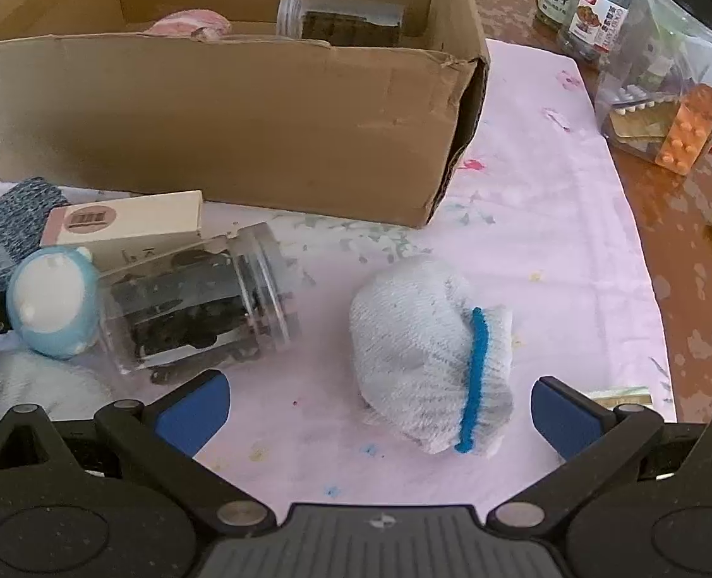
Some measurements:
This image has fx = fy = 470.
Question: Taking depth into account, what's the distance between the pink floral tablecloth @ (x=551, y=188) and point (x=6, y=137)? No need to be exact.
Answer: about 337 millimeters

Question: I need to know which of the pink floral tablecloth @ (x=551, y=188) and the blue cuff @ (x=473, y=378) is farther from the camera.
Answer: the pink floral tablecloth

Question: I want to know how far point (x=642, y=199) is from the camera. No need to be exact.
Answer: about 284 millimeters

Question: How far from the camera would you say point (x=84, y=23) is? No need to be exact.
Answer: about 294 millimeters

